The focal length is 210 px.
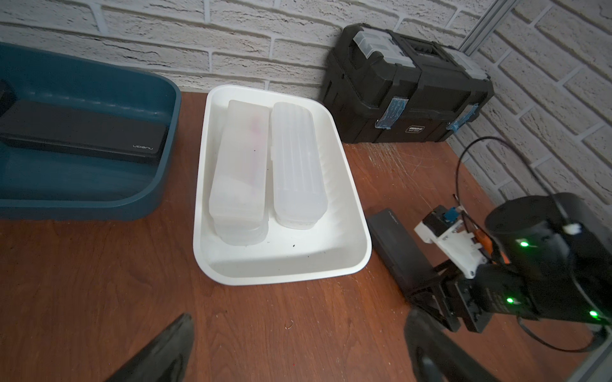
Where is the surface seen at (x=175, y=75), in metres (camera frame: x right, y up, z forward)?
(-0.280, 0.253, 0.476)

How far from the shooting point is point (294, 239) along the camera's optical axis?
36.6 cm

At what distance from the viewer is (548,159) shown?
1.706 ft

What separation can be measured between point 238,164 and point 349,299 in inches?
10.23

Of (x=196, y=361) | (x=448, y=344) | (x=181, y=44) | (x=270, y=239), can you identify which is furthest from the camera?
(x=181, y=44)

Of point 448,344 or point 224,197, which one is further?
point 224,197

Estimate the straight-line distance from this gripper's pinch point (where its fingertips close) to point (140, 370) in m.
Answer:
0.06

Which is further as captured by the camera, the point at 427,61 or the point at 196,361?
the point at 427,61

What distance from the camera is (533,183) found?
0.54 m

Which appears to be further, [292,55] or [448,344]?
[292,55]

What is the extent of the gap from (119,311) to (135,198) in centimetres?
13.2

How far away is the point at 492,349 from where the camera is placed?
14.74 inches

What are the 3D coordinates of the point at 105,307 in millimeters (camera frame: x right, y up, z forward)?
(-239, -127, 260)

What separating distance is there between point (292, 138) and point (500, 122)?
2.025 ft

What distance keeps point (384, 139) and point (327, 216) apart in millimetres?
291

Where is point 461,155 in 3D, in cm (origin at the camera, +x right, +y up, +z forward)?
(47.6, 11.6, 63.8)

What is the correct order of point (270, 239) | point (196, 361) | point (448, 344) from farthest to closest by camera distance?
point (270, 239)
point (196, 361)
point (448, 344)

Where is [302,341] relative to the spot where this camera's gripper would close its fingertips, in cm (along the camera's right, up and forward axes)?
(0.2, -13.9, 20.4)

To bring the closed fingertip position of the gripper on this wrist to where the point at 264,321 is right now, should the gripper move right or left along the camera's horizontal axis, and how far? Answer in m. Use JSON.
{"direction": "left", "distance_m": 0.051}

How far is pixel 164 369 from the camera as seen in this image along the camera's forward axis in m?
0.07

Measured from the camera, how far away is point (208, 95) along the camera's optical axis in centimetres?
38.2

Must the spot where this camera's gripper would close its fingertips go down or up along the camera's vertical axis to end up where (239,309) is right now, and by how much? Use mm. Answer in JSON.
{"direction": "down", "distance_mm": 97}

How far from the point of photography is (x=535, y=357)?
390 mm

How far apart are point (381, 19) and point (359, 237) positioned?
0.50m

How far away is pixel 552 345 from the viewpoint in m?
0.41

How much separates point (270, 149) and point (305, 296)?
0.22 metres

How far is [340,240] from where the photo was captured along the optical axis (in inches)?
14.82
